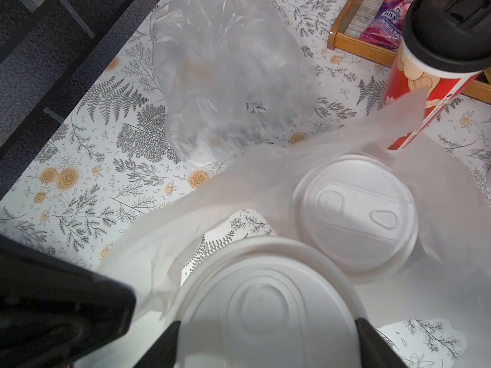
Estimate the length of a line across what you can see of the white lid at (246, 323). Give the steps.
Physical size ≈ 6.3 cm
Edges: (181, 323), (354, 323)
Size in the image = 354 − 181 = 173 px
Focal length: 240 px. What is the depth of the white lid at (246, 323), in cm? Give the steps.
Distance from the camera = focal length × physical size ÷ size in the image = 240 × 6.3 ÷ 173 = 8.7 cm
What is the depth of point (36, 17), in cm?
40.4
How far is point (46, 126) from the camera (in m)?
0.48
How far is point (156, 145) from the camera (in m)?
0.41
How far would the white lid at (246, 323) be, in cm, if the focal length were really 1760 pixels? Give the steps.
Distance from the camera = focal length × physical size ÷ size in the image = 1760 × 6.3 ÷ 173 = 64.1 cm
